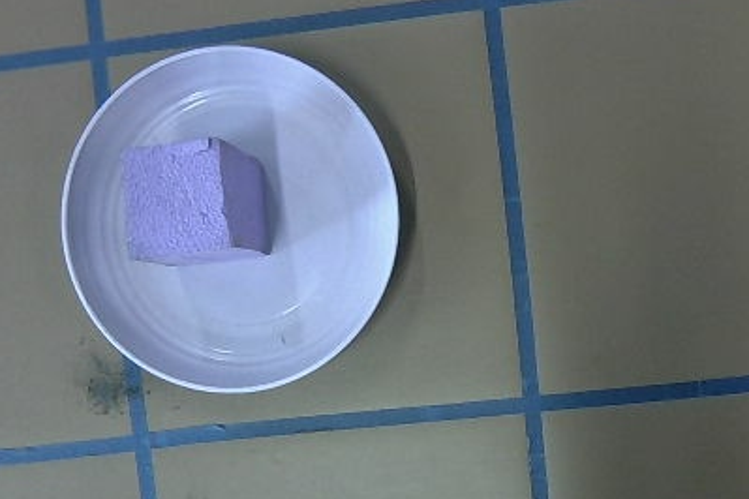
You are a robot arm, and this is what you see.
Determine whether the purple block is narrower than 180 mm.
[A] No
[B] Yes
[B] Yes
